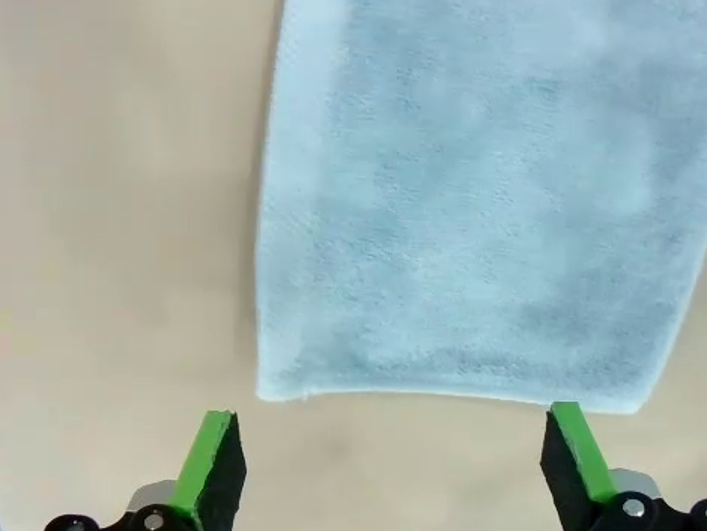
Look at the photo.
### How far off is point (692, 256) from the towel seen at (488, 154)? No need to be exact. Tell me briefly.
Roughly 112 mm.

### What's the z-distance of the towel seen at (488, 154) from the camera? No need to be exact. Answer in a sentence.
The depth is 189 mm.

### How far is point (63, 169) located from point (309, 110)? No need to be exact. Tell me briefly.
Roughly 92 mm in a straight line.

### Please report the distance between the lens and point (251, 433). No need to be exact. Answer in a sentence.
The camera is 224 mm from point (251, 433).

### I want to know how far point (692, 256) is from the camera. No need to be exact. Answer in a sentence.
It's 213 mm away.

